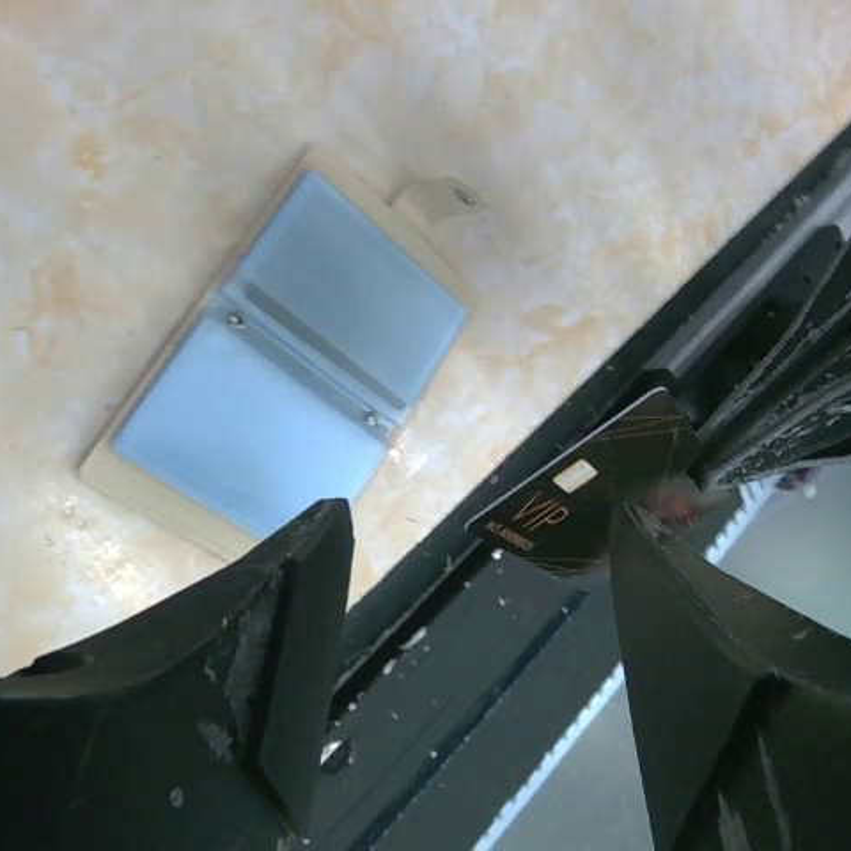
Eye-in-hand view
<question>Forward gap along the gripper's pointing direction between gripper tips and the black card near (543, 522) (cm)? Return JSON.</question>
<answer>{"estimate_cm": 1.9}</answer>
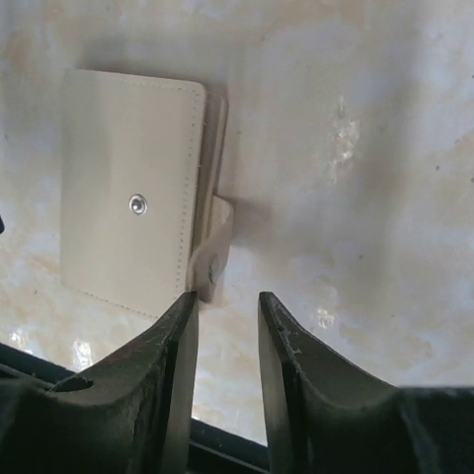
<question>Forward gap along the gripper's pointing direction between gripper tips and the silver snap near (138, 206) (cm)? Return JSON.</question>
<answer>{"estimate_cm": 5.0}</answer>
